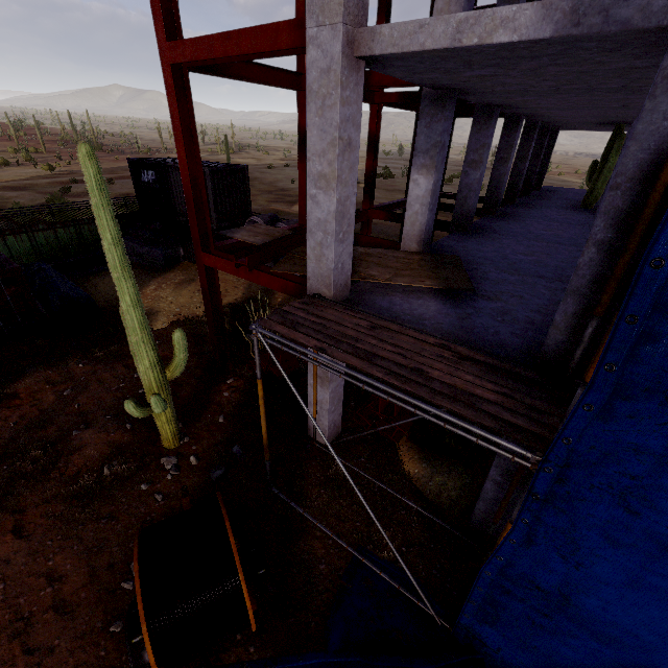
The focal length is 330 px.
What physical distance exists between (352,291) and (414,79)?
4.05 m

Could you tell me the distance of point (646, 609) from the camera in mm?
3029

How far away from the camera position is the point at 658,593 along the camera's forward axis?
114 inches

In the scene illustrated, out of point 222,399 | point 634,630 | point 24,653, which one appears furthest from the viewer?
point 222,399

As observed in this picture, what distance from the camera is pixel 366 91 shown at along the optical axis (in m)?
11.6

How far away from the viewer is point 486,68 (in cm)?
495

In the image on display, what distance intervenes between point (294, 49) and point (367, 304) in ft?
14.0

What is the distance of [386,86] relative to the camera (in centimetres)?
802

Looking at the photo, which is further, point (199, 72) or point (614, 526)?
point (199, 72)

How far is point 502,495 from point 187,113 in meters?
9.67

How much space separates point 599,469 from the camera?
2.79 metres

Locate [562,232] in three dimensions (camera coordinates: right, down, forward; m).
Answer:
(8.44, -3.77, 12.37)

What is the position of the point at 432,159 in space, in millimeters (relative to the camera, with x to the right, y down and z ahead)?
(2343, -4153, 7934)

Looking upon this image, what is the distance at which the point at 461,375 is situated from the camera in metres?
4.14

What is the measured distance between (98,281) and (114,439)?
36.6ft

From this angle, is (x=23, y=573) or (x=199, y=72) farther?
(x=199, y=72)

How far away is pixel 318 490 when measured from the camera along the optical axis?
282 inches

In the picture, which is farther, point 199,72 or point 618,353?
point 199,72

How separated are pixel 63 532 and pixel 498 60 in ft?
34.2

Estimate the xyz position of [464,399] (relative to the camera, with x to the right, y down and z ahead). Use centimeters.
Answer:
(148, 73, 376)

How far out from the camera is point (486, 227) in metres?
12.7

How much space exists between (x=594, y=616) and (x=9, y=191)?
2738 inches

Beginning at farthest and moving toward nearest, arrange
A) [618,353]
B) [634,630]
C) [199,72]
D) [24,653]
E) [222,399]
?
[222,399] > [199,72] > [24,653] > [634,630] > [618,353]
